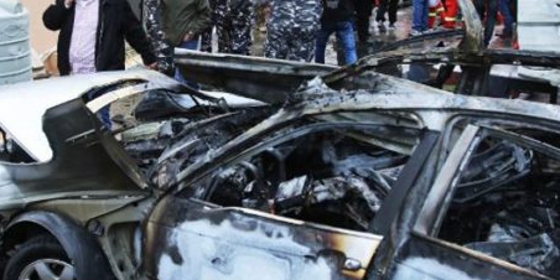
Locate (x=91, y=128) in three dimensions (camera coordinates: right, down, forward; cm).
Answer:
(-87, -5, 373)

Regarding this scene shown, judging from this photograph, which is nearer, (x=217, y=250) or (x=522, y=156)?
(x=217, y=250)

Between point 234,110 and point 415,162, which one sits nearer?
point 415,162

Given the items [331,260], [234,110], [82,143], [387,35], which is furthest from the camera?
[387,35]

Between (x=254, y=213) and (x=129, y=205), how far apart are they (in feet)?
2.18

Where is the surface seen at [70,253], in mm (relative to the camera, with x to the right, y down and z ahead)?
(-975, 526, 3744)

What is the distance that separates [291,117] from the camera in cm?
339

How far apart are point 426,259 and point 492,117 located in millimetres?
622

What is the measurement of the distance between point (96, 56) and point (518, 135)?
13.3 ft

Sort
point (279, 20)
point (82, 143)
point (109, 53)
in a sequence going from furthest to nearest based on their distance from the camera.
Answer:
1. point (279, 20)
2. point (109, 53)
3. point (82, 143)

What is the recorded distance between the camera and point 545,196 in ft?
12.9

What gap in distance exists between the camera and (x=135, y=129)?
5.16m

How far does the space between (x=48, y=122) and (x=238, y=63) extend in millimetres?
1489

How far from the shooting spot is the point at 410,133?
396 centimetres

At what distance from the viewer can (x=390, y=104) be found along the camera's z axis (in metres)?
3.29

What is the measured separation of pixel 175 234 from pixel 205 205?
0.18 metres

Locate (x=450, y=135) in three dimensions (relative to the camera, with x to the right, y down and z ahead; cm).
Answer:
(66, -2, 316)

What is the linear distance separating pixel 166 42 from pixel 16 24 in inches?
54.7

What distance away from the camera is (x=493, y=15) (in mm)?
11240

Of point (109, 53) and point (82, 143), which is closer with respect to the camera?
point (82, 143)

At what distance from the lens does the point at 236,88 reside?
5070 millimetres

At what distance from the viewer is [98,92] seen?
4.52 metres

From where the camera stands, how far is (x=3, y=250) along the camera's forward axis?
13.9 ft
